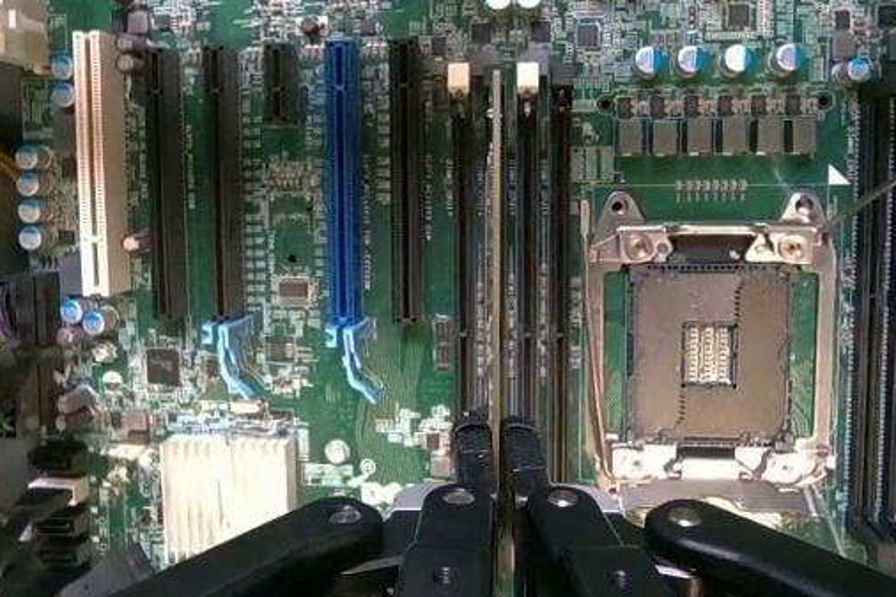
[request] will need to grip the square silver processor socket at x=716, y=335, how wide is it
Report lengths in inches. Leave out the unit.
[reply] 3
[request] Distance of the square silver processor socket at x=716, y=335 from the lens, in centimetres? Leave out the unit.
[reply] 22
